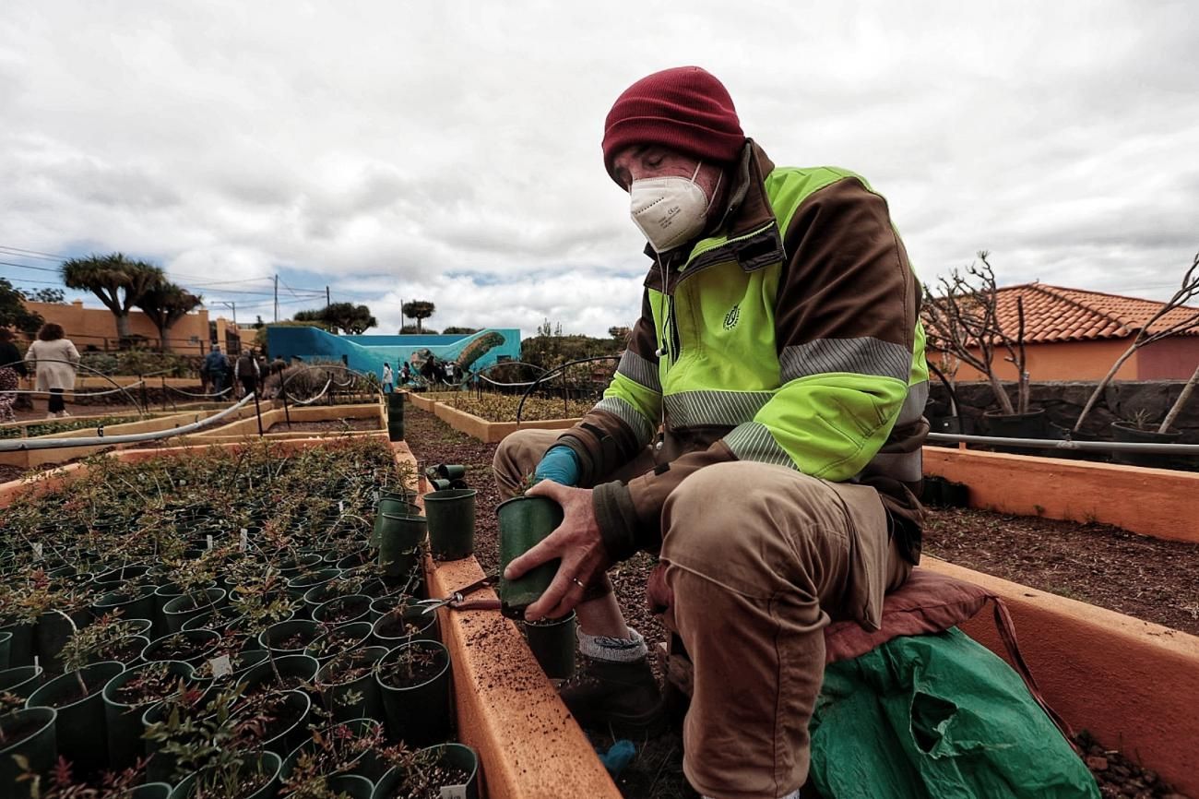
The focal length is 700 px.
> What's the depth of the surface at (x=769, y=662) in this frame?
833 mm.
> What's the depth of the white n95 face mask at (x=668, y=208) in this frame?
1202 mm.
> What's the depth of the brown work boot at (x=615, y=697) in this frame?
1225 mm.
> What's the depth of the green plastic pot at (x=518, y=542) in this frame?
1082 mm.
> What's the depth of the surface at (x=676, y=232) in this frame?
1221 mm.
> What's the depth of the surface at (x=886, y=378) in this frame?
960 mm.
